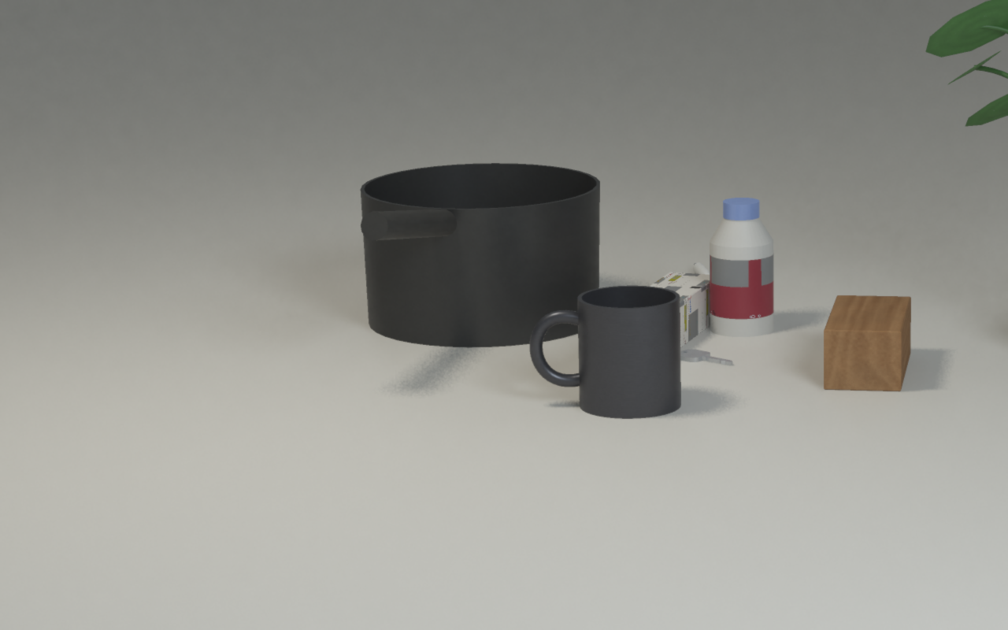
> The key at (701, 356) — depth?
Roughly 2.49 m from the viewpoint.
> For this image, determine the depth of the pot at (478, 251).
It's roughly 2.53 m from the lens.
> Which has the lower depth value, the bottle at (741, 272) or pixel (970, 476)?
Pixel (970, 476) is closest.
